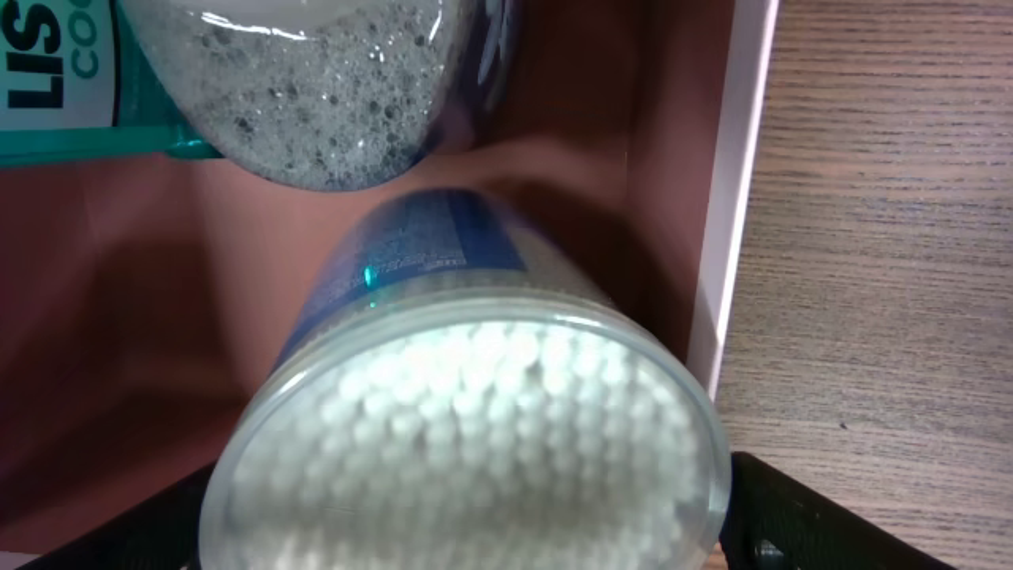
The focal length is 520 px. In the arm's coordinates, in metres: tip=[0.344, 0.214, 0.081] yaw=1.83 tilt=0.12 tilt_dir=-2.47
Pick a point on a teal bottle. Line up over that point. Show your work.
Teal bottle: pixel (86, 103)
Going straight down, the gripper lands at: (500, 472)
Gap right in the picture ≈ -0.077 m
Gap up in the picture ≈ 0.065 m
Picture right, in the arm's axes = (cos(yaw), sin(yaw)) = (cos(1.83), sin(1.83)) = (-0.256, 0.967)
Picture up, in the arm's axes = (-sin(yaw), cos(yaw)) = (-0.967, -0.256)
Move = gap right · picture right + gap up · picture up = -0.077 · (-0.256, 0.967) + 0.065 · (-0.967, -0.256) = (-0.043, -0.091) m
Target = tip + move = (0.344, 0.214) + (-0.043, -0.091) = (0.301, 0.123) m
Distance to move = √((-0.043)² + (-0.091)²) = 0.101 m
Lined up before the move (within 0.02 m)? 0.101 ≥ 0.02, so no
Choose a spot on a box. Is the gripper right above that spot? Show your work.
Box: pixel (163, 252)
Going straight down, the gripper lands at: (500, 472)
Gap right in the picture ≈ -0.128 m
Gap up in the picture ≈ 0.016 m
Picture right, in the arm's axes = (cos(yaw), sin(yaw)) = (cos(1.83), sin(1.83)) = (-0.256, 0.967)
Picture up, in the arm's axes = (-sin(yaw), cos(yaw)) = (-0.967, -0.256)
Move = gap right · picture right + gap up · picture up = -0.128 · (-0.256, 0.967) + 0.016 · (-0.967, -0.256) = (0.017, -0.128) m
Target = tip + move = (0.344, 0.214) + (0.017, -0.128) = (0.361, 0.086) m
Distance to move = √(0.017² + (-0.128)²) = 0.129 m
Lined up (within 0.02 m)? 0.129 ≥ 0.02, so no
